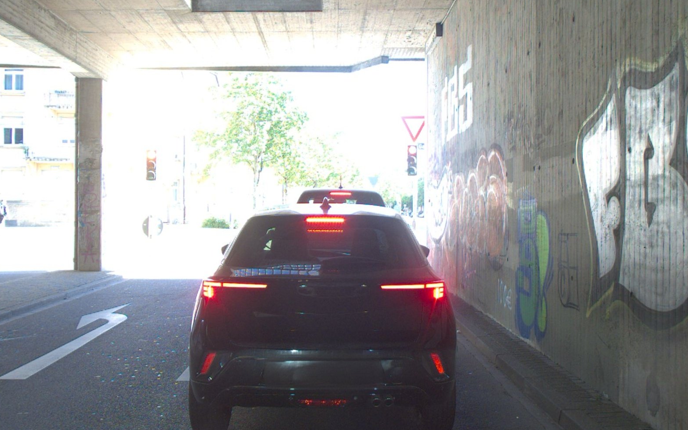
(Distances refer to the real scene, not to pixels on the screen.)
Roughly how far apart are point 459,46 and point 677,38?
759 centimetres

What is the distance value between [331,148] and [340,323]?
73034 millimetres

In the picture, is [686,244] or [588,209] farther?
[588,209]

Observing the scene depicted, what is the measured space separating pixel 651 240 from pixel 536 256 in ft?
8.62

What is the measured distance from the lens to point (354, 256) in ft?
14.6

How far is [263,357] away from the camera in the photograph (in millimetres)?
4367

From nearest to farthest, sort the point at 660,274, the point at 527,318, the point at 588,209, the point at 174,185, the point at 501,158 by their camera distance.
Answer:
the point at 660,274
the point at 588,209
the point at 527,318
the point at 501,158
the point at 174,185

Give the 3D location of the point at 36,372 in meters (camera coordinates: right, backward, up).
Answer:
(-2.85, -6.62, -1.39)

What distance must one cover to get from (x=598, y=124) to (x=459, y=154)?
6.10m

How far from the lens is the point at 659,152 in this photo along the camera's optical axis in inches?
186

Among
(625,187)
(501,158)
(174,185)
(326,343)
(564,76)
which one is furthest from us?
(174,185)

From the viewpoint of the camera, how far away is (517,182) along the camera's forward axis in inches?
328

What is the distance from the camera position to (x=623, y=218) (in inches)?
208

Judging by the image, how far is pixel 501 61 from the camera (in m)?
9.04

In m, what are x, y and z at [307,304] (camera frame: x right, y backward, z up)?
(-0.22, -4.29, -0.52)

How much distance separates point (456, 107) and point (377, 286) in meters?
8.26

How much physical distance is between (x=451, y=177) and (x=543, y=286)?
567 cm

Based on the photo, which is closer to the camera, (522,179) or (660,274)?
(660,274)

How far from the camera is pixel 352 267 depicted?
14.7ft

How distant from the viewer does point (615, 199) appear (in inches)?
215

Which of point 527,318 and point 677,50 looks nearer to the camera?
point 677,50

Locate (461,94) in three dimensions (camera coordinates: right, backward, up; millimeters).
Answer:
(1954, -11689, 1914)

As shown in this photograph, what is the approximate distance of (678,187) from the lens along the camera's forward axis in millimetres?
4468
